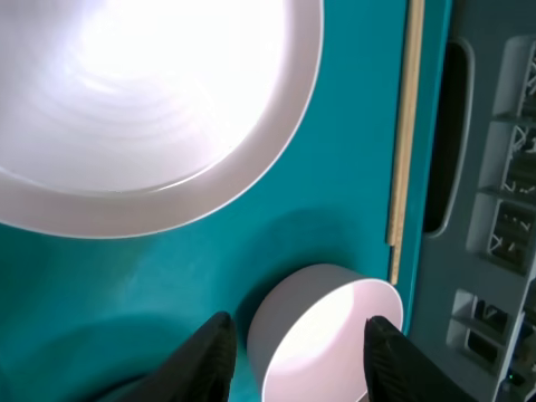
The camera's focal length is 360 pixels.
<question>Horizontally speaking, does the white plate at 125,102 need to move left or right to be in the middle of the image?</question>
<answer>right</answer>
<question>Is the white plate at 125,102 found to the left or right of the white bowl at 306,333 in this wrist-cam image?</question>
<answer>left</answer>
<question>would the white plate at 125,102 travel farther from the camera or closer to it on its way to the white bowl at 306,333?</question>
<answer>farther</answer>
